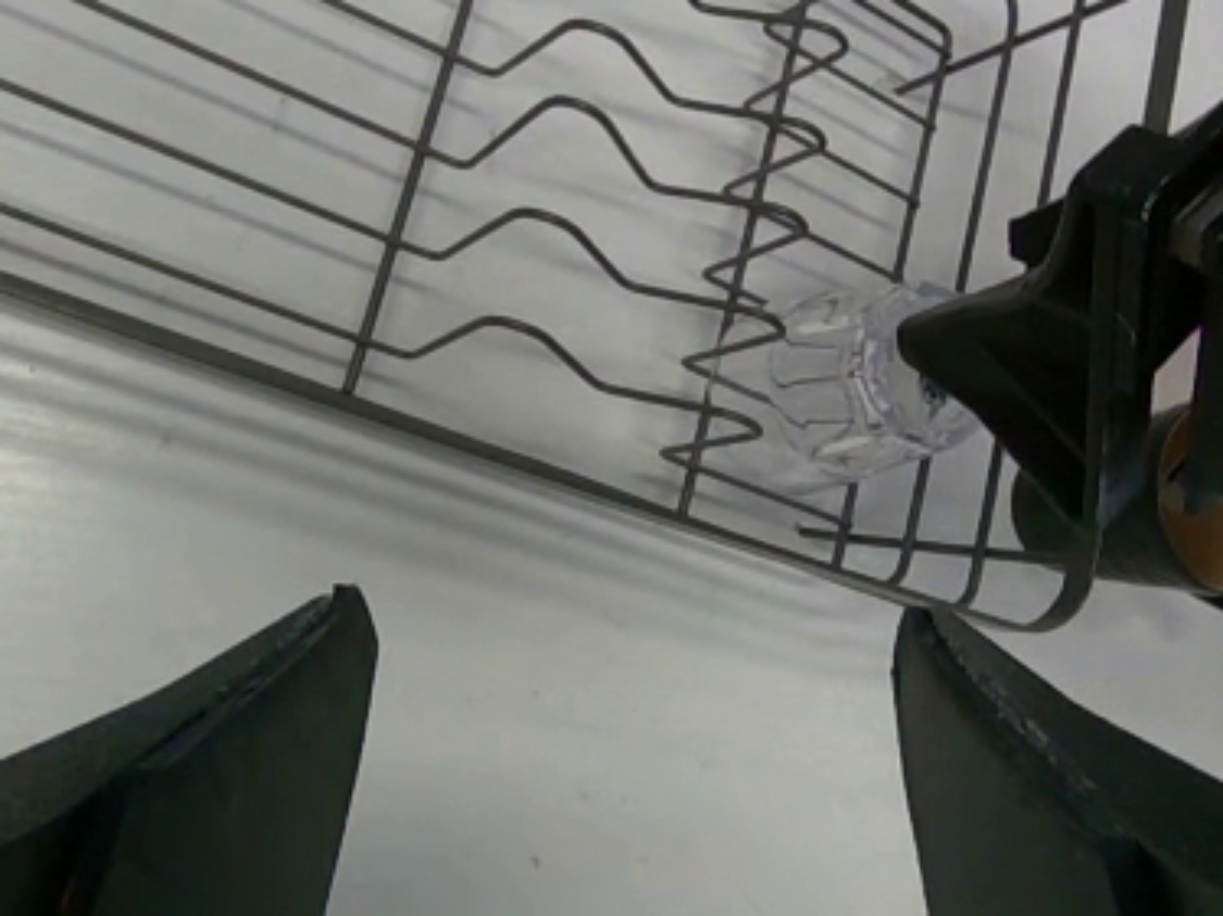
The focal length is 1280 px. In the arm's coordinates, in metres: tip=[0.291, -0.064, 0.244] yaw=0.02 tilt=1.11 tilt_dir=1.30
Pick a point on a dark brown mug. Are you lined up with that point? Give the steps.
Dark brown mug: at (1218, 552)
Where the gripper would land if lowered straight down: (239, 649)
Error right in the image ≈ 0.304 m
Error up in the image ≈ 0.037 m
Image right, in the arm's axes = (cos(yaw), sin(yaw)) = (cos(0.02), sin(0.02)) = (1.000, 0.020)
Image up, in the arm's axes = (-sin(yaw), cos(yaw)) = (-0.020, 1.000)
Move = error right × image right + error up × image up = 0.304 × (1.000, 0.020) + 0.037 × (-0.020, 1.000) = (0.303, 0.043) m
Goal = tip + move = (0.291, -0.064) + (0.303, 0.043) = (0.594, -0.021) m
Distance to move = √(0.303² + 0.043²) = 0.306 m
Lined up (within 0.02 m)? 0.306 ≥ 0.02, so no
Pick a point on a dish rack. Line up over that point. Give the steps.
Dish rack: at (392, 53)
Where the gripper would land if lowered straight down: (239, 649)
Error right in the image ≈ 0.033 m
Error up in the image ≈ 0.180 m
Image right, in the arm's axes = (cos(yaw), sin(yaw)) = (cos(0.02), sin(0.02)) = (1.000, 0.020)
Image up, in the arm's axes = (-sin(yaw), cos(yaw)) = (-0.020, 1.000)
Move = error right × image right + error up × image up = 0.033 × (1.000, 0.020) + 0.180 × (-0.020, 1.000) = (0.029, 0.181) m
Goal = tip + move = (0.291, -0.064) + (0.029, 0.181) = (0.320, 0.117) m
Distance to move = √(0.029² + 0.181²) = 0.183 m
Lined up before the move (within 0.02 m)? 0.183 ≥ 0.02, so no
